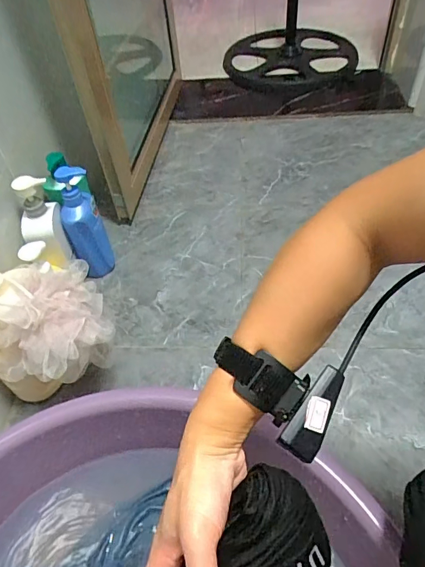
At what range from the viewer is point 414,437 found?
0.650m

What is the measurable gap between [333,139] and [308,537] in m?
1.068

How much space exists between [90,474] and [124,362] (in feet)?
0.829

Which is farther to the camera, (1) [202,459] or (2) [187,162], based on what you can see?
(2) [187,162]

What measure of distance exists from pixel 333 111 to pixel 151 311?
885 millimetres

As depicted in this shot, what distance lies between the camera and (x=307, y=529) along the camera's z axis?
256mm

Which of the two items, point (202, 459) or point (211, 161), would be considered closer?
point (202, 459)

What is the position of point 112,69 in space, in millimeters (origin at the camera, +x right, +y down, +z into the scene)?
(-406, -871, 1698)

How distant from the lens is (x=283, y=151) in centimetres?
112.7

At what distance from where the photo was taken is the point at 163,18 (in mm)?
1539

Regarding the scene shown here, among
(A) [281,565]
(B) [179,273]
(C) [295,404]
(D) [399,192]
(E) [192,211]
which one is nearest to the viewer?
(A) [281,565]

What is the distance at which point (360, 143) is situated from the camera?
112.3 centimetres

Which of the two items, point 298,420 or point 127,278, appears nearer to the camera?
point 298,420

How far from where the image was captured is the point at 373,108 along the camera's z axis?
1329mm

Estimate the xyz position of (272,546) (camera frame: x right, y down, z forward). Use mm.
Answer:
(36, 158, 250)

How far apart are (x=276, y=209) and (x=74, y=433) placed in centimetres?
69.1

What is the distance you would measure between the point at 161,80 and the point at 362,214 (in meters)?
1.514

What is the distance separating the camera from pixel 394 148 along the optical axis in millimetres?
1103

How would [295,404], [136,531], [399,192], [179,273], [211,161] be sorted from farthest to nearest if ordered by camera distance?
1. [211,161]
2. [179,273]
3. [136,531]
4. [295,404]
5. [399,192]

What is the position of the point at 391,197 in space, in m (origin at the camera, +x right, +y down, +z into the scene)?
(0.121, -0.058, 0.282)

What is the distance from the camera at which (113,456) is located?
0.549 meters

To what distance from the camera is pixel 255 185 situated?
1.077 meters

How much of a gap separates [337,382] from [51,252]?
64.8 cm
